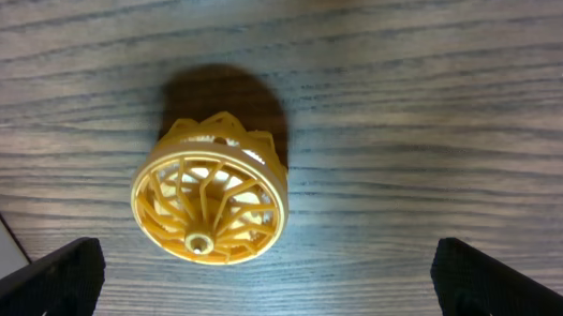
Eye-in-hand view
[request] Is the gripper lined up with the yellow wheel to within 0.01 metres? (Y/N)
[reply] N
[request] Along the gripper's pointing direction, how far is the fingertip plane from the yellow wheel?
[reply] ~0.017 metres
